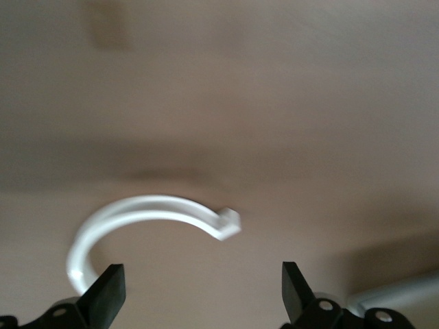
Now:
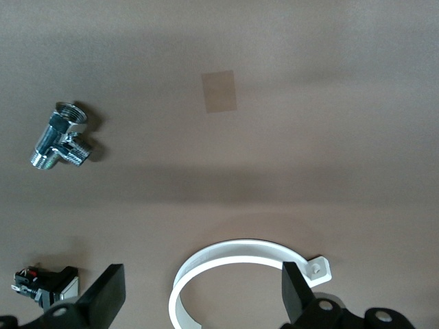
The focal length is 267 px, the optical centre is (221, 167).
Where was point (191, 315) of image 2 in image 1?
hidden
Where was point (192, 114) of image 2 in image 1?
[77, 51]
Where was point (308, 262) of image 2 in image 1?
[219, 215]
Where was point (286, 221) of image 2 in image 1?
[193, 175]
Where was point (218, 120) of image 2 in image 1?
[110, 61]
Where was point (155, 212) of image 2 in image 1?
[46, 168]
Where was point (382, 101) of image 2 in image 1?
[280, 51]
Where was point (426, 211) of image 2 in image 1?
[320, 162]
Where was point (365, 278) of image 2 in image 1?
[270, 227]
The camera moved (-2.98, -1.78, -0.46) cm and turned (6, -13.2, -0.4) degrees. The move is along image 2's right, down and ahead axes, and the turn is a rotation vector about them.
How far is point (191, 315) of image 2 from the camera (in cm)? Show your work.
Match in image 1: hidden, so can't triangulate
Depth by eye ≈ 31.0 cm
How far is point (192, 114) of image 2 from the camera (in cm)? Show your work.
Match in image 1: (77, 51)
Lens distortion: small
Corrected for the turn = (77, 51) rotated by (-6, 13.2, 0.4) degrees = (153, 91)
Disparity in x = 153 − 192 = -39 px
Pixels from centre = 153 − 221 = -68 px
Depth = (focal length × move right − pixels from centre × move ahead) / disparity = (267 × (-2.98) − (-68) × (-0.46)) / (-39) = (-795.66 − 31.28) / (-39) = -826.94 / (-39) = 21.2 cm
